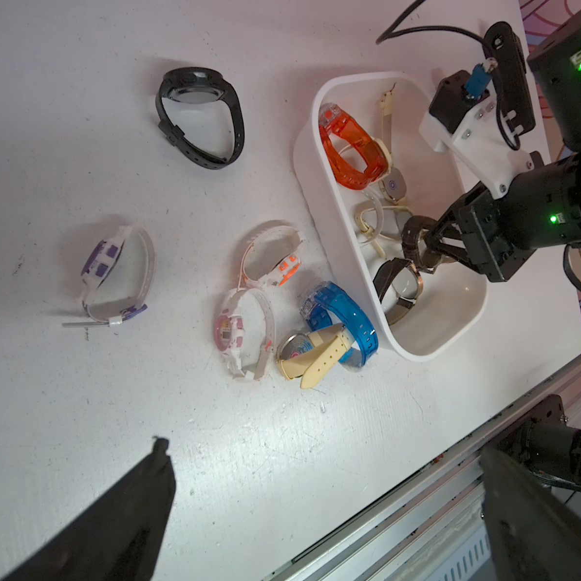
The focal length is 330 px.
Question: Given that the black watch at pixel 190,84 won't move, must the orange watch at pixel 336,122 go left or right to reach it?
a. right
b. left
Answer: b. left

Question: Along the gripper's pointing axis, does a displacement of 11 cm leave the fingertips short of the plane level with the black watch at pixel 190,84?
a. Yes
b. No
Answer: a. Yes

